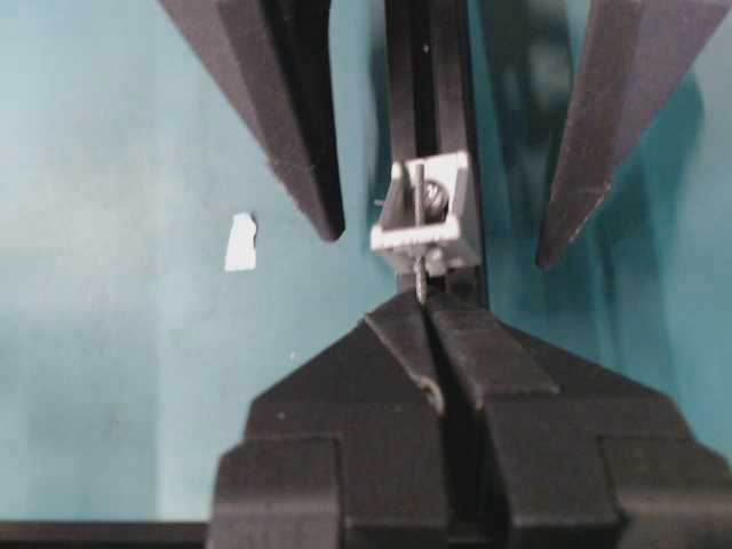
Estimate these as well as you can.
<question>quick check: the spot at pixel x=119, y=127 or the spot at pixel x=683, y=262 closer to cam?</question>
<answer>spot at pixel x=683, y=262</answer>
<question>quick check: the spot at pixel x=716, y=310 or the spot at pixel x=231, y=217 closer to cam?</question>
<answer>spot at pixel x=716, y=310</answer>
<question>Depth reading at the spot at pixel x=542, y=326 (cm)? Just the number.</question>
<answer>20.6</answer>
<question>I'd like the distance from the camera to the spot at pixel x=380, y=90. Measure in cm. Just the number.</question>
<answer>22.9</answer>
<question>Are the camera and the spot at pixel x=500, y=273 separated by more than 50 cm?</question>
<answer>No</answer>
